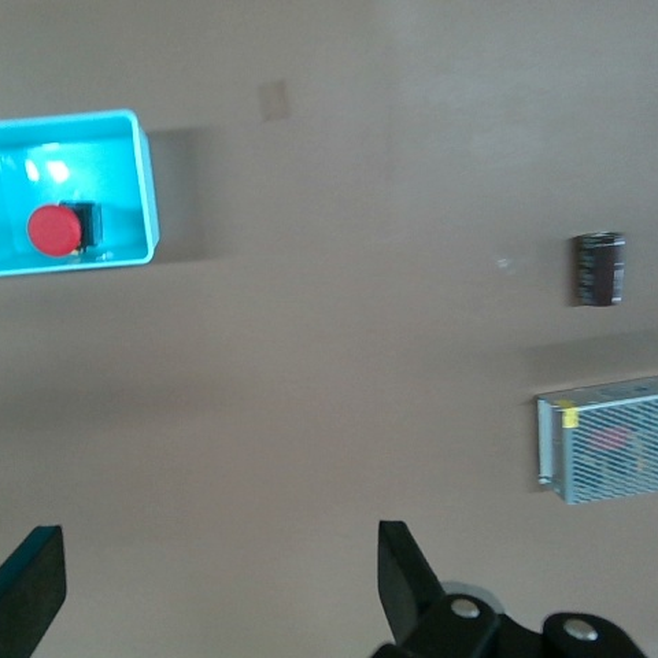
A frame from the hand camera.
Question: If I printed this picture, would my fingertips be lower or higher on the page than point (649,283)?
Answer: Lower

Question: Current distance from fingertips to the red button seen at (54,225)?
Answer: 29.6 cm

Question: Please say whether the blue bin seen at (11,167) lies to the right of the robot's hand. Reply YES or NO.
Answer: NO

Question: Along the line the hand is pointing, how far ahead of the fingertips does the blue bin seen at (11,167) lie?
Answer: 30.3 cm

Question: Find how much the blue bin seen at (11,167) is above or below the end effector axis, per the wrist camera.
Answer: Up 17.9 cm

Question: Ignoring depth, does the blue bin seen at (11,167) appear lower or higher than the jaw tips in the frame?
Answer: Higher

